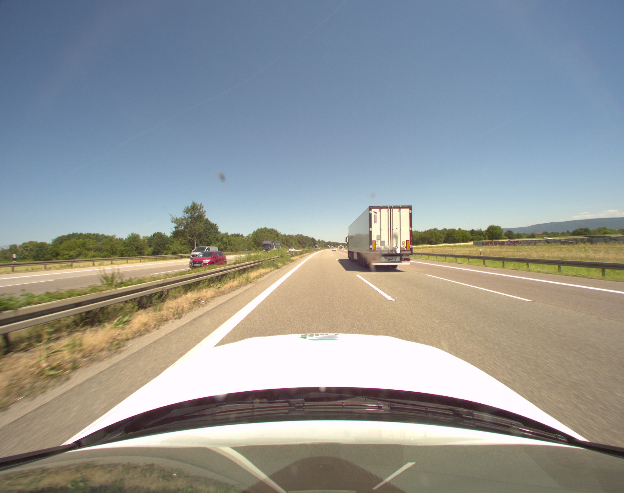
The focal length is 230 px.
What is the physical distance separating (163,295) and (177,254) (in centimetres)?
3958

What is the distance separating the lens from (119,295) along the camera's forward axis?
4926 millimetres

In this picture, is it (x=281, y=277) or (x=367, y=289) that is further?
(x=281, y=277)

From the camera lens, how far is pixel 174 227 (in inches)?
1760

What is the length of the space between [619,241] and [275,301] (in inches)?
2878

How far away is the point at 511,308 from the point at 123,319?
8538 millimetres

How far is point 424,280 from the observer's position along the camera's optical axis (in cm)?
1051

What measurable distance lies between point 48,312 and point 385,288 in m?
8.35

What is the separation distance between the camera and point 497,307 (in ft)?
18.8

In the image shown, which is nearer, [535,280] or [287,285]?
[287,285]

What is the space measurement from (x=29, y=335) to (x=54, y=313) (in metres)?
0.98

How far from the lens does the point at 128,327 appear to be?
4.44m

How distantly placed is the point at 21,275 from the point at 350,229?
25905 mm

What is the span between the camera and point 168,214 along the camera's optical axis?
44.4 metres

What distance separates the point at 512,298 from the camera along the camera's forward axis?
22.0 feet

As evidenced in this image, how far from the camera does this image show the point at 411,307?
574 centimetres

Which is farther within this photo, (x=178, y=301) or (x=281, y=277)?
(x=281, y=277)

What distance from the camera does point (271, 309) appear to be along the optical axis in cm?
580

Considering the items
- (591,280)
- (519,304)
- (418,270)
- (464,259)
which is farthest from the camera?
(464,259)

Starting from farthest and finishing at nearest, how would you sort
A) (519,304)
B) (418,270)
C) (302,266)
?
(302,266)
(418,270)
(519,304)

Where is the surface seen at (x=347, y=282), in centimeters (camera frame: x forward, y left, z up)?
(985, -131, -158)

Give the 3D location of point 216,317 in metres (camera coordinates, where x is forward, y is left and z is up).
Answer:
(5.15, 2.21, -1.57)

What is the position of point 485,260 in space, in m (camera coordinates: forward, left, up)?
(22.85, -16.55, -1.51)
